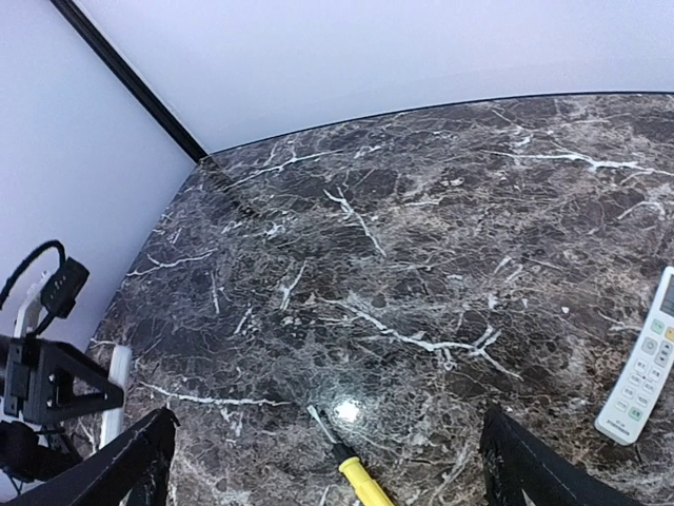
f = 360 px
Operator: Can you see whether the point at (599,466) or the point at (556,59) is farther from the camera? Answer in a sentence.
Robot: In terms of distance to the camera, between the point at (599,466) and the point at (556,59) the larger belongs to the point at (556,59).
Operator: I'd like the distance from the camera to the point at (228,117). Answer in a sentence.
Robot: The point at (228,117) appears at a camera distance of 74.8 centimetres.
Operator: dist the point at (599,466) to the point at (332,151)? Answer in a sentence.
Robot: The straight-line distance between the point at (599,466) and the point at (332,151) is 54.2 centimetres.
